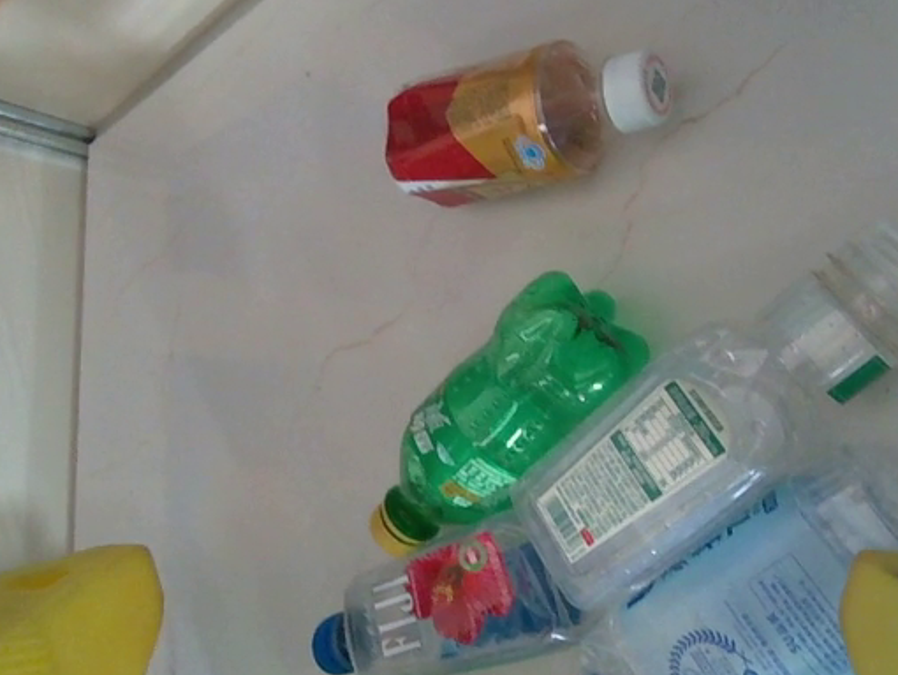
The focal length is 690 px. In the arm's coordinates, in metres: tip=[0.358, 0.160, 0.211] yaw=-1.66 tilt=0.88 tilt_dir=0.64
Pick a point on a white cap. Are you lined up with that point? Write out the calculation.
White cap: at (633, 80)
Going straight down, the gripper lands at: (800, 507)
Offset right in the image: about -0.055 m
Offset up in the image: about 0.157 m
Image right, in the arm's axes = (cos(yaw), sin(yaw)) = (cos(-1.66), sin(-1.66)) = (-0.089, -0.996)
Image up, in the arm's axes = (-sin(yaw), cos(yaw)) = (0.996, -0.089)
Move = offset right * image right + offset up * image up = -0.055 * (-0.089, -0.996) + 0.157 * (0.996, -0.089) = (0.161, 0.041) m
Goal = tip + move = (0.358, 0.160) + (0.161, 0.041) = (0.519, 0.201) m
Length of the move = sqrt(0.161^2 + 0.041^2) = 0.166 m
Lined up (within 0.02 m)? 0.166 >= 0.02, so no
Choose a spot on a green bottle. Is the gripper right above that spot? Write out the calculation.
Green bottle: at (555, 360)
Going straight down, the gripper lands at: (800, 507)
Offset right in the image: about -0.087 m
Offset up in the image: about 0.049 m
Image right, in the arm's axes = (cos(yaw), sin(yaw)) = (cos(-1.66), sin(-1.66)) = (-0.089, -0.996)
Image up, in the arm's axes = (-sin(yaw), cos(yaw)) = (0.996, -0.089)
Move = offset right * image right + offset up * image up = -0.087 * (-0.089, -0.996) + 0.049 * (0.996, -0.089) = (0.057, 0.082) m
Goal = tip + move = (0.358, 0.160) + (0.057, 0.082) = (0.415, 0.242) m
Length of the move = sqrt(0.057^2 + 0.082^2) = 0.100 m
Lined up (within 0.02 m)? 0.100 >= 0.02, so no
